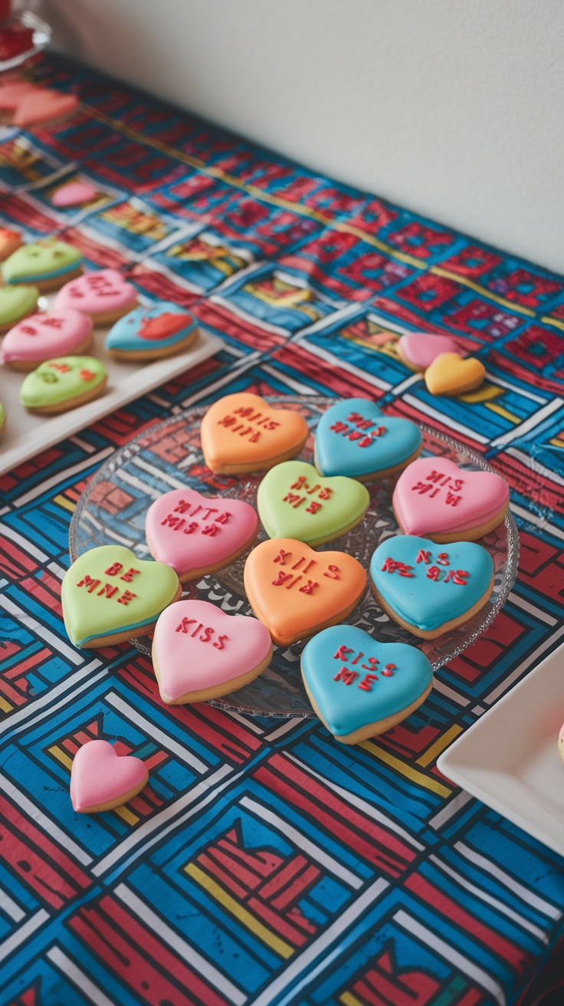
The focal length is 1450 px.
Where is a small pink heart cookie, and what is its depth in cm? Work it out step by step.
Location: (206, 652)
Edge pixels: (153, 660), (270, 642)
Size in pixels = √((270 - 153)² + (660 - 642)²) = 118 px
Actual size ≈ 6.6 cm
Distance = focal length × actual size / size in pixels = 1450 × 6.6 / 118 = 81.1 cm
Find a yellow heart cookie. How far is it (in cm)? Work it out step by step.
Location: (454, 374)
Edge pixels: (425, 378), (485, 370)
Size in pixels = √((485 - 425)² + (378 - 370)²) = 61 px
Actual size ≈ 4.2 cm
Distance = focal length × actual size / size in pixels = 1450 × 4.2 / 61 = 99.8 cm
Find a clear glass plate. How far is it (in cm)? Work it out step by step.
Location: (226, 589)
Edge pixels: (87, 486), (498, 609)
Size in pixels = √((498 - 87)² + (609 - 486)²) = 429 px
Actual size ≈ 26.9 cm
Distance = focal length × actual size / size in pixels = 1450 × 26.9 / 429 = 90.9 cm
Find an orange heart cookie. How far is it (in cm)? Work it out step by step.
Location: (300, 587)
Edge pixels: (244, 584), (363, 592)
Size in pixels = √((363 - 244)² + (592 - 584)²) = 119 px
Actual size ≈ 6.8 cm
Distance = focal length × actual size / size in pixels = 1450 × 6.8 / 119 = 82.9 cm
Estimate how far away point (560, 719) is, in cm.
77.7
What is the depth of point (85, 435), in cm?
100.8
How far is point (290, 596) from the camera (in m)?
0.823
